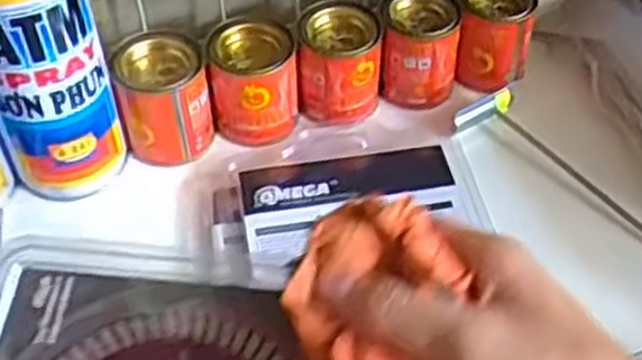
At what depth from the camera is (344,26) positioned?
0.578 meters

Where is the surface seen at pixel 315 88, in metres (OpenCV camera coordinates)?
(-0.003, -0.061, 0.576)

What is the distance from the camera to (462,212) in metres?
0.533

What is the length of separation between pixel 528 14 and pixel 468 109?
78 mm

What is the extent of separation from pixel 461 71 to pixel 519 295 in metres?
0.333

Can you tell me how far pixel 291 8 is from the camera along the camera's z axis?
62.2 cm

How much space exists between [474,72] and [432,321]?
348 mm

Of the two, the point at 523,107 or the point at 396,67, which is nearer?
the point at 396,67

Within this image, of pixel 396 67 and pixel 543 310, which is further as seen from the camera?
pixel 396 67

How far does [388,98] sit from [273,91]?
0.095 m

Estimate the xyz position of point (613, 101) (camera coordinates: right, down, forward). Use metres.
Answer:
(0.206, -0.055, 0.590)

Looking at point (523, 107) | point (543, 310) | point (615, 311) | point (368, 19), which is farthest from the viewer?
point (523, 107)

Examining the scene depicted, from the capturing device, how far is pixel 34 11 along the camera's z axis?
45.2 centimetres

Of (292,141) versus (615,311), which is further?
(292,141)

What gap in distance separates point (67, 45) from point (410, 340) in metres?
0.276

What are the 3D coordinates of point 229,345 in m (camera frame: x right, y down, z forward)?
(-0.033, 0.060, 0.326)

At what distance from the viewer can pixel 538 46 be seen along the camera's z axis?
0.643 metres

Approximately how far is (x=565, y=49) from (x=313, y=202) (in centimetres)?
23.2

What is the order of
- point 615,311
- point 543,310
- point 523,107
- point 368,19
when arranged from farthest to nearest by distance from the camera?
point 523,107 > point 368,19 > point 615,311 > point 543,310

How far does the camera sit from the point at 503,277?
30.8cm

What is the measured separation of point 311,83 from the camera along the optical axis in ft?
1.890

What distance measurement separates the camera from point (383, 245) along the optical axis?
1.034 feet

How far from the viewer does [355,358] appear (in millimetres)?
297
